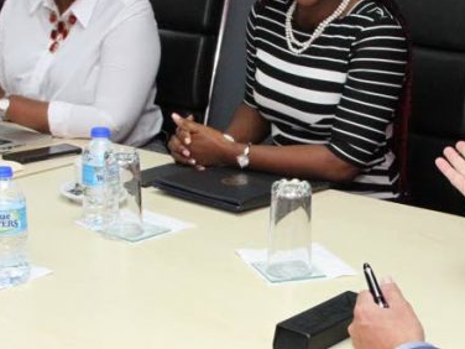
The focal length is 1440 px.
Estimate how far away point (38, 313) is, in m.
1.673
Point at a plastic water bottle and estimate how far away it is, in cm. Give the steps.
Pixel: (5, 229)
Edges: (0, 166), (9, 285)
Span in pixels = sqrt((9 - 0)^2 + (285 - 166)^2) = 119 px
True span: about 14.6 cm
Depth = focal length * true span / span in pixels = 1440 * 14.6 / 119 = 176.7 cm
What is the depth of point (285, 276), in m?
1.773
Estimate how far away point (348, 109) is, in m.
2.239
